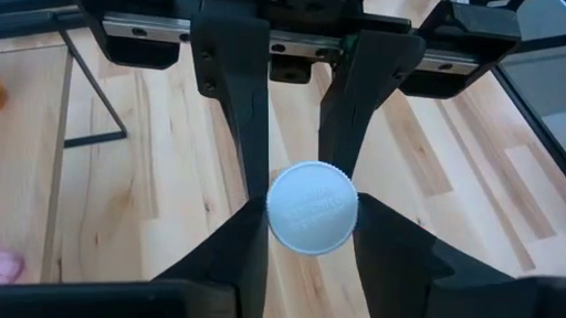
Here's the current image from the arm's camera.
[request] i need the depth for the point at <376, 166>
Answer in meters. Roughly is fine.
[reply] ~0.43 meters.
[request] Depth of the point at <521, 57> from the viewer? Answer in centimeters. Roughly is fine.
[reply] ~174 centimeters.
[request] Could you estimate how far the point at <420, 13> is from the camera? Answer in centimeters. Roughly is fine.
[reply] ~57 centimeters.
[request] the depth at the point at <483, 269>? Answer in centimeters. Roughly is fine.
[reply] ~6 centimeters.
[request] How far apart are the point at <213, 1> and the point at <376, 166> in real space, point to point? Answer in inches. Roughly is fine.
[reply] ~13 inches.
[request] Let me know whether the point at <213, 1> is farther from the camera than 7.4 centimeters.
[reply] Yes.
